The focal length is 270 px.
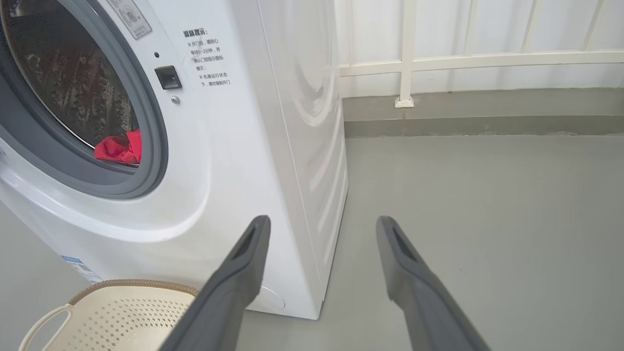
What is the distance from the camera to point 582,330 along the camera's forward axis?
0.39 metres

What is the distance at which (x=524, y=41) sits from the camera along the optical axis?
2.763 feet

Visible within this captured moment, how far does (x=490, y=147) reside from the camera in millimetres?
813

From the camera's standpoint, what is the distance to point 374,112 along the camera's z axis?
3.191 ft

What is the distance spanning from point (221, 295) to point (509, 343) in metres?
0.52

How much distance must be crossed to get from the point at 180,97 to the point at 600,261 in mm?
741

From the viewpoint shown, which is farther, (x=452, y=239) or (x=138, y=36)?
(x=452, y=239)

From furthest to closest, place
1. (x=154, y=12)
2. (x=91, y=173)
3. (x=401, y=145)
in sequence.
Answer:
(x=401, y=145), (x=91, y=173), (x=154, y=12)

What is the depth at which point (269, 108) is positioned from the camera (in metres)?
0.26

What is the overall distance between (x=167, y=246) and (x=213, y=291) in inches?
15.95

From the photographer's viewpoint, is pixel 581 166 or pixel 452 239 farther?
pixel 581 166

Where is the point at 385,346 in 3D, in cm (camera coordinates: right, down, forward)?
(12.0, 27.8, 42.4)

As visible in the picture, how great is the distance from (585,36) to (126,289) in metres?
1.38

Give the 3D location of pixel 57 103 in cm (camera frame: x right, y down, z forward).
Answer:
(-42.9, -12.2, 43.7)

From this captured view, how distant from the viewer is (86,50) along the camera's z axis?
0.50m

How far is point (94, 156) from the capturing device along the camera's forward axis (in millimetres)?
440

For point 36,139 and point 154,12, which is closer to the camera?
point 154,12

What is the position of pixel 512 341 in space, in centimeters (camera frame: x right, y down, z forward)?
(31.2, 25.9, 39.7)

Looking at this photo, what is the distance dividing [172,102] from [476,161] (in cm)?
80.1

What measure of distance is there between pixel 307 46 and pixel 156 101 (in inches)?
7.75

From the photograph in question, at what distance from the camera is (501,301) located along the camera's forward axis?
44.8cm

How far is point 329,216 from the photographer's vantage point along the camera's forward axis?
512 millimetres

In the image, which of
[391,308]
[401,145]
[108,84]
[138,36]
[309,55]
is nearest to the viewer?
[138,36]
